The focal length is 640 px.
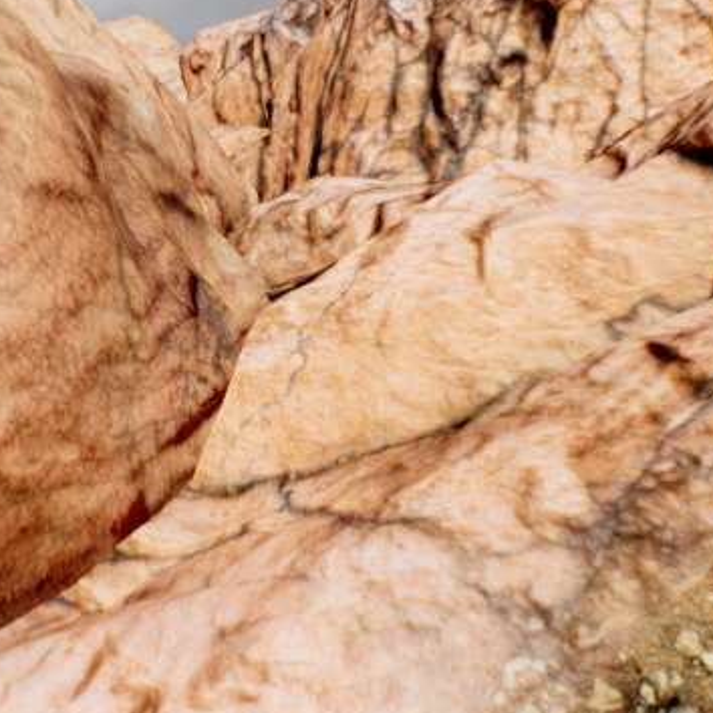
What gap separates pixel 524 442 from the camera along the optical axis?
702 centimetres

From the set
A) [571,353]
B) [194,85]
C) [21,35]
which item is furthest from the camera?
[194,85]

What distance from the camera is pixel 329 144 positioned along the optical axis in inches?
975

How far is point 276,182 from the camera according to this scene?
30161 mm

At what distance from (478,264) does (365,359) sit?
2158 millimetres

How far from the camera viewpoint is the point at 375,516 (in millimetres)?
7059

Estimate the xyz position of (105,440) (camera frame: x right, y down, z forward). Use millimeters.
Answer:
(-2940, 944, 7414)

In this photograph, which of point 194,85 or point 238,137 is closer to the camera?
point 238,137

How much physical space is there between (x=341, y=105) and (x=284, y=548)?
68.2ft

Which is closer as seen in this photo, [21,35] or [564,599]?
[564,599]

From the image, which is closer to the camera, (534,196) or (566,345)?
(566,345)

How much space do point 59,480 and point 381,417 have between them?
4.09m

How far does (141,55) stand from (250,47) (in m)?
16.1

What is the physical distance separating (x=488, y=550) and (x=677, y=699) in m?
1.68

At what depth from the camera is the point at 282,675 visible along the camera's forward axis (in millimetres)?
6014

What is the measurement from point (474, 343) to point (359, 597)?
12.7 ft

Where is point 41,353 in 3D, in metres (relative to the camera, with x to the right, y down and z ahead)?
(-3.24, -0.04, 6.35)

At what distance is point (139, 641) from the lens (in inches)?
255

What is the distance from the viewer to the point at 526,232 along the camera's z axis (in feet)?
31.7

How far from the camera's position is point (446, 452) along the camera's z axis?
303 inches

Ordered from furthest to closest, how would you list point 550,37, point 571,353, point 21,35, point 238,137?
1. point 238,137
2. point 550,37
3. point 571,353
4. point 21,35

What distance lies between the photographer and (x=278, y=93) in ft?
103

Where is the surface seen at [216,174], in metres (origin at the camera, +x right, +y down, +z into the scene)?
(-3.48, -4.53, 15.21)
